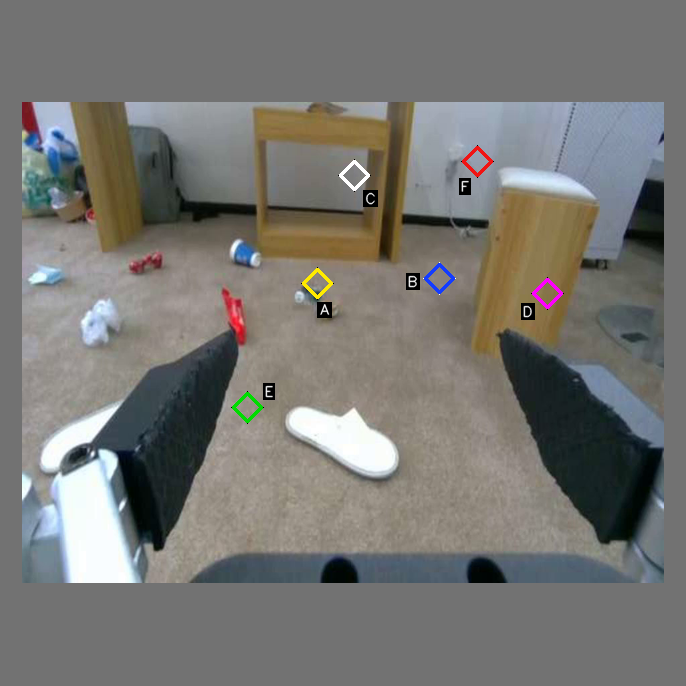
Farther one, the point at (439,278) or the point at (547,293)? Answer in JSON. {"value": "point at (439,278)"}
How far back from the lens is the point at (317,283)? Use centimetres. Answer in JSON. {"value_cm": 134.5}
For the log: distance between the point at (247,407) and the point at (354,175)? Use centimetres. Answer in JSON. {"value_cm": 155.6}
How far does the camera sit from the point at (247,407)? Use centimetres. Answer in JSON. {"value_cm": 78.8}
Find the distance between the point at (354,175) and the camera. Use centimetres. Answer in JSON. {"value_cm": 201.7}
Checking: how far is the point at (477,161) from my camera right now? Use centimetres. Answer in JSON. {"value_cm": 207.5}
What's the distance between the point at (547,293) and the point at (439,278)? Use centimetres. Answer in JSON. {"value_cm": 60.2}
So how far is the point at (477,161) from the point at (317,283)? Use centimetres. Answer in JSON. {"value_cm": 140.2}
